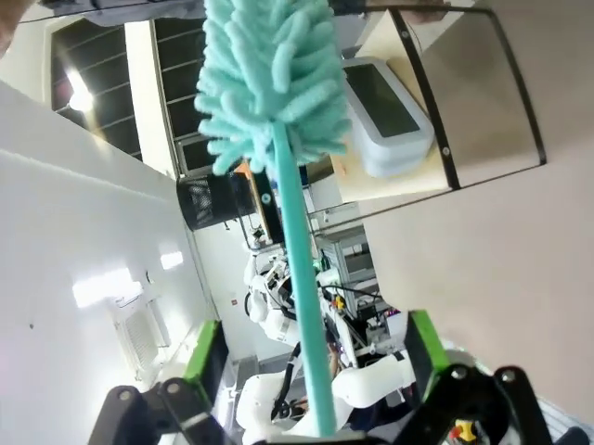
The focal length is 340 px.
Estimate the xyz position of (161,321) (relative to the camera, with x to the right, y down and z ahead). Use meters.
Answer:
(-1.576, 1.062, 3.536)

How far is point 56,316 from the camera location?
1.75 meters

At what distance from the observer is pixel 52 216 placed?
2015 mm

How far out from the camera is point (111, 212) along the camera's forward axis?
311.9 cm

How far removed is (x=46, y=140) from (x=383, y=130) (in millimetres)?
2762

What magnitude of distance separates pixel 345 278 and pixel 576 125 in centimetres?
224.2

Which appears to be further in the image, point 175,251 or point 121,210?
point 175,251

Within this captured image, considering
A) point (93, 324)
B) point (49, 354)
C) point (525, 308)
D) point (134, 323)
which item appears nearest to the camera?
point (525, 308)

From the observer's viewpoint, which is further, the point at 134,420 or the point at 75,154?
the point at 75,154

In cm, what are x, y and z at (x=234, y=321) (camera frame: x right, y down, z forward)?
(-118.8, 172.8, 603.4)

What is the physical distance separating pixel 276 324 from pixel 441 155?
91.4 cm

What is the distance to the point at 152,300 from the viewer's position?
3537 millimetres

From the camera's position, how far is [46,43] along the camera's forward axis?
4237mm

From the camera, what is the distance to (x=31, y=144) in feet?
5.96

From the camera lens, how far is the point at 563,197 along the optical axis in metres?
0.31

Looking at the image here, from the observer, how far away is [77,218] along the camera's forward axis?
2389 mm

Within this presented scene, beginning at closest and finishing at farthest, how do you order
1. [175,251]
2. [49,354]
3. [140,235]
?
[49,354]
[140,235]
[175,251]

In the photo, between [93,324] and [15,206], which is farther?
[93,324]

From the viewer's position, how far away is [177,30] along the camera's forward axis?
530.2cm

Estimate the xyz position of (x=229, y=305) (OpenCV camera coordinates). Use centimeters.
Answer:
(-127.8, 143.6, 608.7)

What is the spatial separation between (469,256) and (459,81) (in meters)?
0.31

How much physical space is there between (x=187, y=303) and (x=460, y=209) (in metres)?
4.85

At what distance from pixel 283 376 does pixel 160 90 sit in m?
5.77
